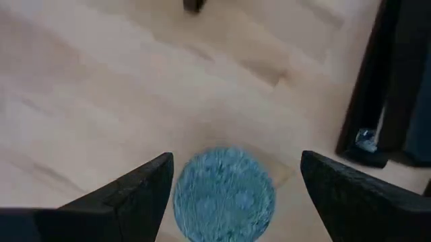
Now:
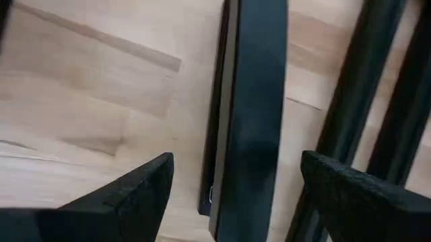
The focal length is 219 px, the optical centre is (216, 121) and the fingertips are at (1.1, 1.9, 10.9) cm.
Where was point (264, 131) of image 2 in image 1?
out of view
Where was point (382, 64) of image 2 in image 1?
out of view
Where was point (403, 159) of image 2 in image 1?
out of view
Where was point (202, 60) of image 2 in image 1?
[364, 15]
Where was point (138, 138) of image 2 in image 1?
[296, 75]
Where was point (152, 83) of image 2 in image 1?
[316, 32]
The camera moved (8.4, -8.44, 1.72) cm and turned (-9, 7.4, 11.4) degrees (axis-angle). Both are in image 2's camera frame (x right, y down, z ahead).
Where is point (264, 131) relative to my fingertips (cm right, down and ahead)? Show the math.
In image 1: out of view, so can't triangulate
Depth by eye ≈ 10.9 cm
Right of the camera = (x - centre x) · depth / focal length = (264 - 216) · 10.9 / 219 = 2.4 cm
Down from the camera = (y - centre y) · depth / focal length = (131 - 121) · 10.9 / 219 = 0.5 cm
From the fingertips = (right, down, depth) - fingertips = (2.4, 0.5, 10.9) - (1.1, 1.9, 10.9) = (1.3, -1.4, 0.0) cm
Would the fingertips close on that exact spot? maybe
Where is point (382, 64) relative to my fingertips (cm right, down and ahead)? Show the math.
In image 1: out of view, so can't triangulate
Depth by eye ≈ 15.7 cm
Right of the camera ≈ 12.1 cm
Down from the camera ≈ -4.2 cm
From the fingertips = (right, down, depth) - fingertips = (12.1, -4.2, 15.7) - (1.1, 1.9, 10.9) = (11.0, -6.1, 4.8) cm
Would the fingertips close on that exact spot? no
